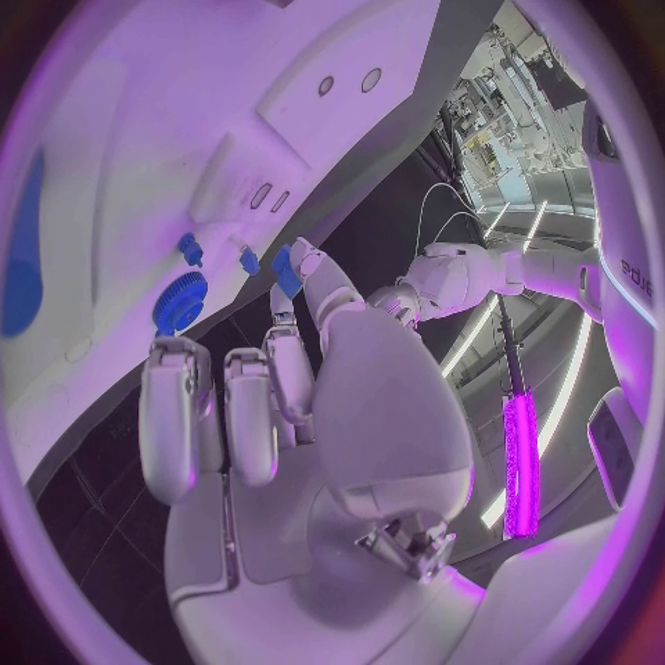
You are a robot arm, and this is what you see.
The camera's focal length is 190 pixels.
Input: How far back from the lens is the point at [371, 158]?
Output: 284 mm.
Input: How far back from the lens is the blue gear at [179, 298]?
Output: 136 mm.
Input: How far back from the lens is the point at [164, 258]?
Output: 100 mm.
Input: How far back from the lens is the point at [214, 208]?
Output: 103 mm.
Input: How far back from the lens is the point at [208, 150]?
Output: 72 mm.
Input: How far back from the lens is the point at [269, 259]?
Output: 329 mm.
